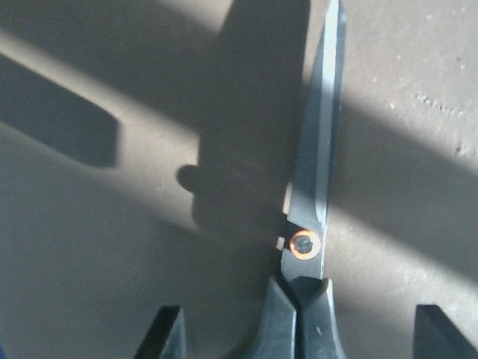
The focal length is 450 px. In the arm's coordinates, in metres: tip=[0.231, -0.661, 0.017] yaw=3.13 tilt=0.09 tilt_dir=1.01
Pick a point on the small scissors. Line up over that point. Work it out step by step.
Small scissors: pixel (308, 297)
Spot straight below the gripper: (299, 317)
Gap right in the image ≈ 0.003 m
Gap up in the image ≈ 0.006 m
Image right, in the arm's axes = (cos(yaw), sin(yaw)) = (cos(3.13), sin(3.13)) = (-1.000, 0.012)
Image up, in the arm's axes = (-sin(yaw), cos(yaw)) = (-0.012, -1.000)
Move = gap right · image right + gap up · image up = 0.003 · (-1.000, 0.012) + 0.006 · (-0.012, -1.000) = (-0.003, -0.006) m
Target = tip + move = (0.231, -0.661) + (-0.003, -0.006) = (0.228, -0.667) m
Distance to move = √((-0.003)² + (-0.006)²) = 0.007 m
Lined up to begin with (within 0.02 m)? 0.007 < 0.02, so yes
